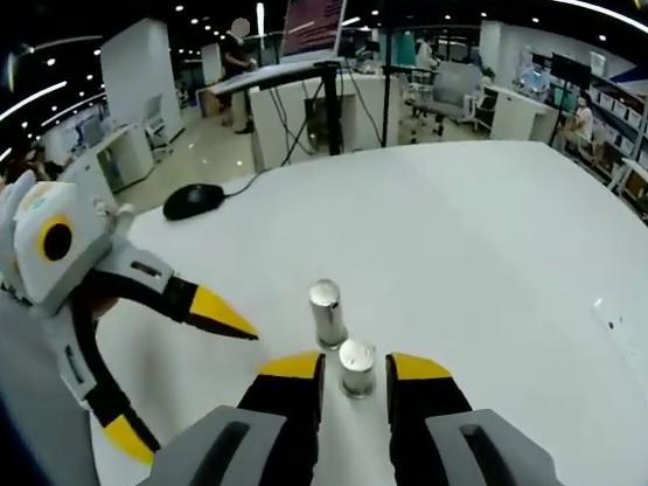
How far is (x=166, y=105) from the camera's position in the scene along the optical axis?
2.981m

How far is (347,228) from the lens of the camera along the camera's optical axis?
28.7cm

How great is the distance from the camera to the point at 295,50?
19.78 inches

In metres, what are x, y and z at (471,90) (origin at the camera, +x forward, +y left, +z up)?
(1.840, -1.454, 1.582)

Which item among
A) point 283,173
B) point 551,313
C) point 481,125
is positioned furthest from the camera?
point 481,125

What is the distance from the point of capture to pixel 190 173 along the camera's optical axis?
2.342m

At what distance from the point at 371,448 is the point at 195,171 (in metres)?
2.822

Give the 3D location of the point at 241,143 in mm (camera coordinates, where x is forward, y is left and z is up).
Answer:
(2833, 1068, 1253)

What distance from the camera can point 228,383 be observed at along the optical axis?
163 mm

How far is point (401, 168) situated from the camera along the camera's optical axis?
1.276 ft

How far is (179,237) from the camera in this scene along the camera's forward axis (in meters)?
0.304

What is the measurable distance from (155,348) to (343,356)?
0.194 metres

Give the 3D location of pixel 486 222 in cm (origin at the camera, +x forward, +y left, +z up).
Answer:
(27.5, -21.2, 2.8)

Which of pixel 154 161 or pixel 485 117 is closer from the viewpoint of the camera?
pixel 485 117

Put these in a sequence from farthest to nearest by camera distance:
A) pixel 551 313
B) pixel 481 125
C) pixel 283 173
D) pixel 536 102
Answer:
pixel 481 125, pixel 536 102, pixel 283 173, pixel 551 313

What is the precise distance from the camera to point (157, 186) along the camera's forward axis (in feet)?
7.451

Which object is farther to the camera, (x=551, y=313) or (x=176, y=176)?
(x=176, y=176)

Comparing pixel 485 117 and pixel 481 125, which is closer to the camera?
pixel 485 117

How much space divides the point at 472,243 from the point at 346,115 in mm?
1850

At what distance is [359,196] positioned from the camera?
1.092 ft

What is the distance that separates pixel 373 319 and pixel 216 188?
0.301 metres

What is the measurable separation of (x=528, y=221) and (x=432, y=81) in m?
2.542

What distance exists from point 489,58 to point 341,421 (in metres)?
6.341
